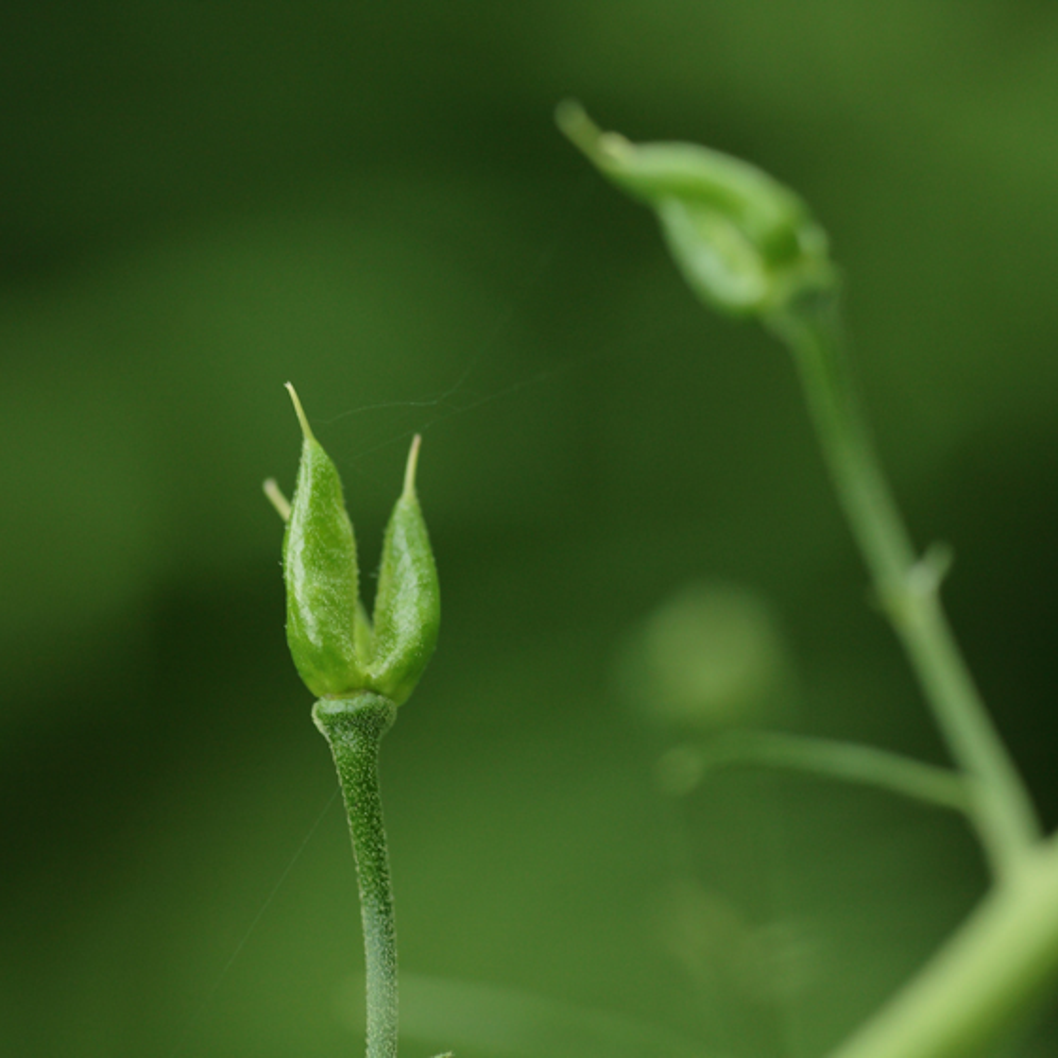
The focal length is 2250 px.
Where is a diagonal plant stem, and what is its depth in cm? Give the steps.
Location: (905, 582)
Edges: (792, 299), (1019, 871)
Size in the image = √((1019 - 792)² + (871 - 299)²) = 615 px
Physical size ≈ 2.6 cm
Distance = focal length · physical size / size in the image = 2250 · 2.6 / 615 = 9.5 cm
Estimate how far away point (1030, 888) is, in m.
0.096
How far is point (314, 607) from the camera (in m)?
0.070
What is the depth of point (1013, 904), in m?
0.096
